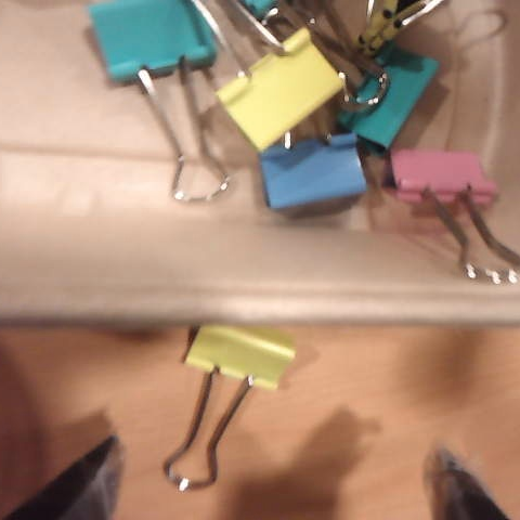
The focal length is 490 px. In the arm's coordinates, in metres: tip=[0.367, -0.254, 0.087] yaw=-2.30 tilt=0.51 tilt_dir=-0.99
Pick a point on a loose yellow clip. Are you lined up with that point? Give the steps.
Loose yellow clip: at (237, 355)
Spot straight below the gripper: (267, 393)
Offset right in the image ≈ -0.009 m
Offset up in the image ≈ 0.011 m
Image right, in the arm's axes = (cos(yaw), sin(yaw)) = (cos(-2.30), sin(-2.30)) = (-0.666, -0.746)
Image up, in the arm's axes = (-sin(yaw), cos(yaw)) = (0.746, -0.666)
Move = offset right × image right + offset up × image up = -0.009 × (-0.666, -0.746) + 0.011 × (0.746, -0.666) = (0.014, -0.001) m
Goal = tip + move = (0.367, -0.254) + (0.014, -0.001) = (0.381, -0.255) m
Distance to move = √(0.014² + (-0.001)²) = 0.014 m
Lined up (within 0.02 m)? 0.014 < 0.02, so yes
